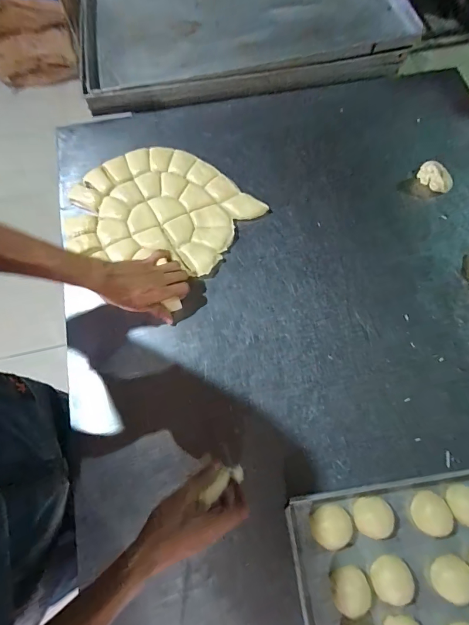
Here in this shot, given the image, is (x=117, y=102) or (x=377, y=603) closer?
(x=377, y=603)

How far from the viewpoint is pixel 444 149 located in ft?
2.202

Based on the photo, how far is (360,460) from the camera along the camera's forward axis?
1.645 ft

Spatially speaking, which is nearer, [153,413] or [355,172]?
[153,413]

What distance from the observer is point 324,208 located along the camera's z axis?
662mm

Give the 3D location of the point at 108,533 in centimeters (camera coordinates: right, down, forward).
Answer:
(-17.7, 30.8, 48.1)

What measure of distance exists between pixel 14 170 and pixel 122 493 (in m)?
1.759

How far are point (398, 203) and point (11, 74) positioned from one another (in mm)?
1989

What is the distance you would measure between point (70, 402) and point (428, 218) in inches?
27.25

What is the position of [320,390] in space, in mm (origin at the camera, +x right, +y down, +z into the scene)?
(137, 124, 547)

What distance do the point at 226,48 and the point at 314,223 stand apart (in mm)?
476

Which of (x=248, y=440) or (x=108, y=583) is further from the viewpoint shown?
(x=248, y=440)

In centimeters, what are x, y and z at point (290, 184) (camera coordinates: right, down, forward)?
(11.0, -25.2, 67.8)

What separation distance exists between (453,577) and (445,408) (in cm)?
21.6

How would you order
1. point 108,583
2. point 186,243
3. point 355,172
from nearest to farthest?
point 108,583 → point 186,243 → point 355,172

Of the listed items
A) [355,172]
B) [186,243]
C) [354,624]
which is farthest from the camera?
[355,172]

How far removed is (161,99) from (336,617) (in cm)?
91.6

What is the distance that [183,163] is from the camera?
656 millimetres

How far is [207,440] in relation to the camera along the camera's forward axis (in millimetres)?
527

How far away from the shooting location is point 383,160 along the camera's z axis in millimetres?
692

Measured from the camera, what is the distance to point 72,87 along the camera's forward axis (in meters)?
1.787

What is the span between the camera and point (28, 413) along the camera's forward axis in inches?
19.43

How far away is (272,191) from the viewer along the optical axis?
2.211ft
